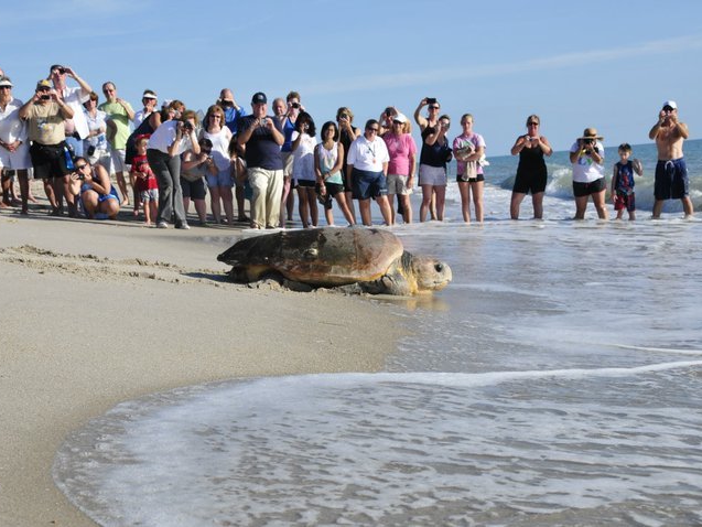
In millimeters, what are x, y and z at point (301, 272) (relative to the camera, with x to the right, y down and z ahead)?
(-352, 66, 6712)

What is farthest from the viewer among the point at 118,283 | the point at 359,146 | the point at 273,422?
the point at 359,146

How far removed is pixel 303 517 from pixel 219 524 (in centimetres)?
22

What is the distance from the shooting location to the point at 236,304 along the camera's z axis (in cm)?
558

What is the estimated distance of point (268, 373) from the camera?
4.20 metres

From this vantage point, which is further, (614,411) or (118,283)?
(118,283)

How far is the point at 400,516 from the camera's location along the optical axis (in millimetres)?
2458

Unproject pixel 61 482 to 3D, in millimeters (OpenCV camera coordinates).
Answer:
(-811, 612, 2657)

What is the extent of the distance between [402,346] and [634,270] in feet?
13.9

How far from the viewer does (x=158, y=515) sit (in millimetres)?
2461

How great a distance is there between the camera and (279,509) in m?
2.51

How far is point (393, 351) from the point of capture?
486 centimetres

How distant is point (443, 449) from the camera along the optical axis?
3041mm

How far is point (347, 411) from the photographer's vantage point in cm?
354

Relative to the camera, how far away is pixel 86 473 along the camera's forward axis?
274cm

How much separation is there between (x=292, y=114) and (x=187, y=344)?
854 cm

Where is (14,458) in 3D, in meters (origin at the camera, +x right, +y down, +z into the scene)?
(-0.99, 0.57, 2.79)

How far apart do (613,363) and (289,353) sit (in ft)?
5.23

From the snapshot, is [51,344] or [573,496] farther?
[51,344]

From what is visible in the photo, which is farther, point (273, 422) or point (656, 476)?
point (273, 422)

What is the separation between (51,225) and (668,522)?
351 inches

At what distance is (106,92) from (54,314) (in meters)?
9.25

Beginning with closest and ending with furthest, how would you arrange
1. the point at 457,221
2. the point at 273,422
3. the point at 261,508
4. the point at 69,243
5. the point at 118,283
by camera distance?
1. the point at 261,508
2. the point at 273,422
3. the point at 118,283
4. the point at 69,243
5. the point at 457,221
